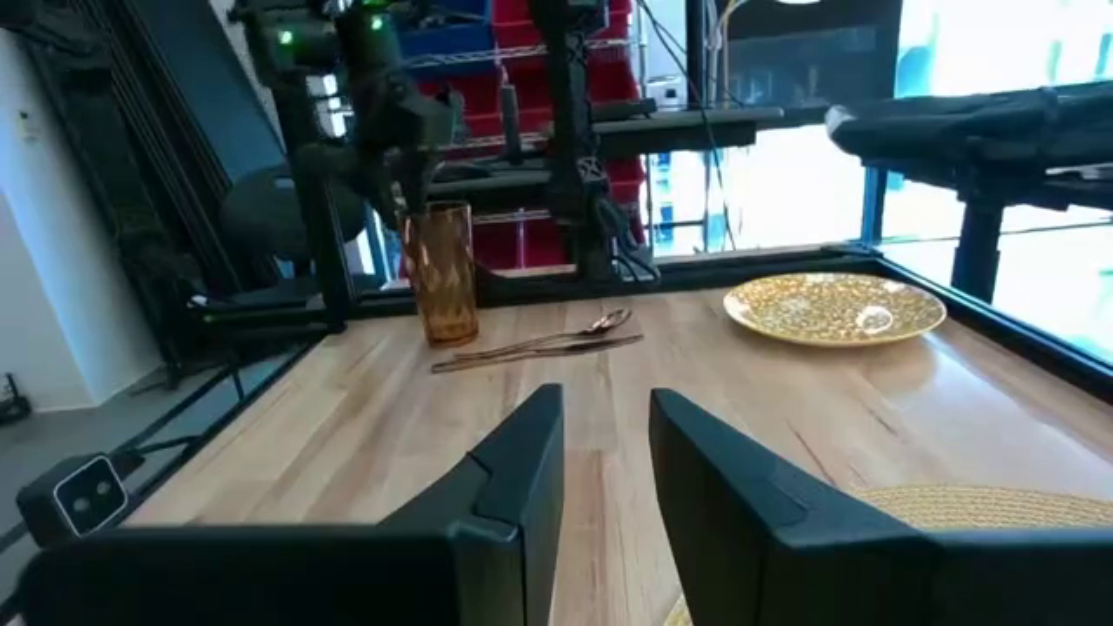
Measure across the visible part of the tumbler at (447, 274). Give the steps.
Actual size ≈ 7.0 cm
Opposite edges: (411, 277), (473, 272)
Apparent size = √((473 - 411)² + (277 - 272)²) = 62 px
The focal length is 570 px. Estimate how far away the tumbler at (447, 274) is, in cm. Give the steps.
Distance from the camera = focal length × actual size / apparent size = 570 × 7.0 / 62 = 64.4 cm
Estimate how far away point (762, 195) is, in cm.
301.1
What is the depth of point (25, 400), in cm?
254.0
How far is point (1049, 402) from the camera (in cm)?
42.1
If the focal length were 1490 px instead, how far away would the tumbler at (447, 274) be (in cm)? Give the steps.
Distance from the camera = focal length × actual size / apparent size = 1490 × 7.0 / 62 = 168.2 cm
